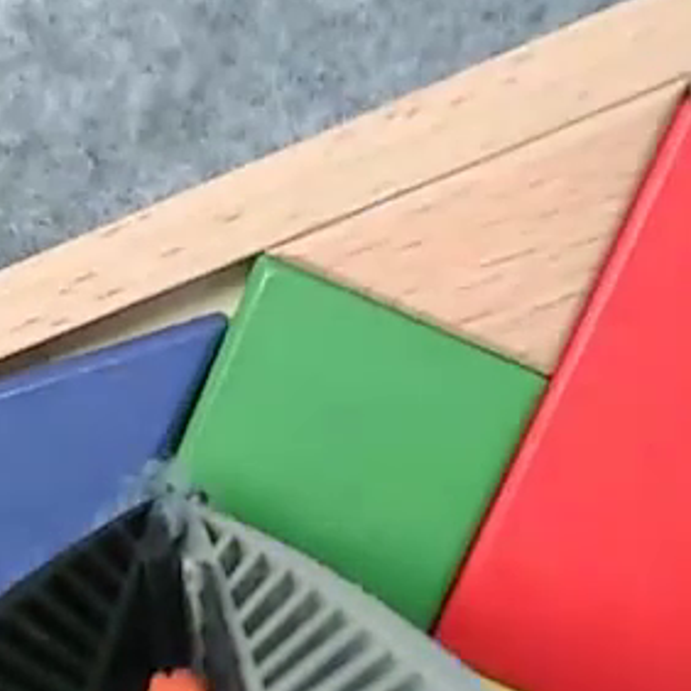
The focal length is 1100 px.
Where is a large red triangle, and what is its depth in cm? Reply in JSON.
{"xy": [662, 579], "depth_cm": 12.5}
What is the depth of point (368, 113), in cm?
12.1
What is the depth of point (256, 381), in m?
0.125
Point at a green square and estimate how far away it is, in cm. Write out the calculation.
Location: (356, 432)
Edges: (209, 372), (486, 503)
Size in pixels = √((486 - 209)² + (503 - 372)²) = 306 px
Real size ≈ 3.5 cm
Depth = focal length · real size / size in pixels = 1100 · 3.5 / 306 = 12.6 cm
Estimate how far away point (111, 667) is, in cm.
10.5
